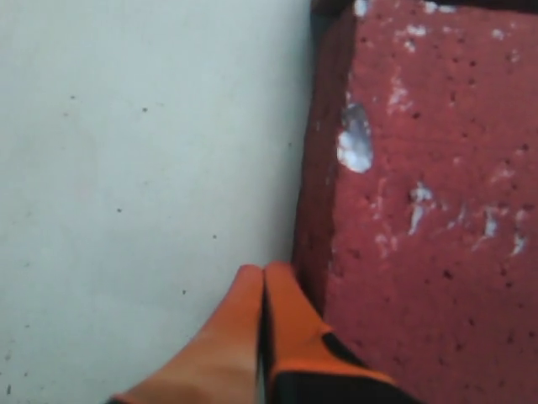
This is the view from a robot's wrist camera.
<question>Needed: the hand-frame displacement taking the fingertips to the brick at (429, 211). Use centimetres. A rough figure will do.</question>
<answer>4 cm to the right, 3 cm up and 1 cm back</answer>
